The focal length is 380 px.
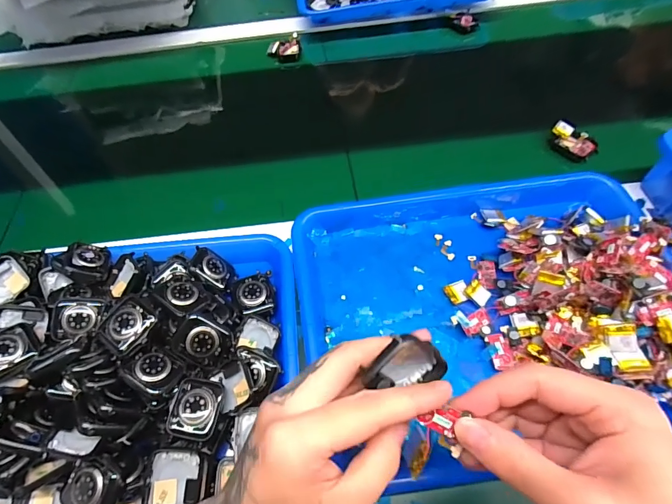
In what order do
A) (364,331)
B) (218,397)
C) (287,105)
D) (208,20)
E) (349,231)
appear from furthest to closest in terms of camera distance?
(287,105) > (208,20) > (349,231) > (364,331) > (218,397)

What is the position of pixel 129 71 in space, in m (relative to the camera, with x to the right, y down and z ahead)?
(-0.368, -0.321, 0.643)

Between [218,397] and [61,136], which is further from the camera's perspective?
[61,136]

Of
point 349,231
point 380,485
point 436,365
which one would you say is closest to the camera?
point 380,485

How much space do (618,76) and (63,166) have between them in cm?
153.5

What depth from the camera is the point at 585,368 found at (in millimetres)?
301

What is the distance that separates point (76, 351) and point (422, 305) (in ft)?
0.940

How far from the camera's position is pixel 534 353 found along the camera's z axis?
1.074 feet

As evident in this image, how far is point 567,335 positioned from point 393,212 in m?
0.184

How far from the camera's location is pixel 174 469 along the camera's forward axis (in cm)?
25.7

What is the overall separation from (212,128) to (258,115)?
5.30 inches

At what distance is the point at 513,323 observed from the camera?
1.130 ft

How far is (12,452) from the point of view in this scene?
251 mm

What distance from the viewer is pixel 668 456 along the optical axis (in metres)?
0.176

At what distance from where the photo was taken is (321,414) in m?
0.174

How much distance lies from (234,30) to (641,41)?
111.1 centimetres

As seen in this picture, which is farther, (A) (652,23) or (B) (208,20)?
(A) (652,23)

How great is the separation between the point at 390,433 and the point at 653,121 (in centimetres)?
131.0

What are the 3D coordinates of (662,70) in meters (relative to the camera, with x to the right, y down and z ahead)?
(0.878, -0.492, 1.120)

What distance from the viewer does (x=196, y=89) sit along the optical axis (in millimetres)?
710

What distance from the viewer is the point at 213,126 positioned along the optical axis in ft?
3.404

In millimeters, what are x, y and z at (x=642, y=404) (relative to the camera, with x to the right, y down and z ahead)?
(139, 70, 188)

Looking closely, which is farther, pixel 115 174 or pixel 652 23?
pixel 652 23
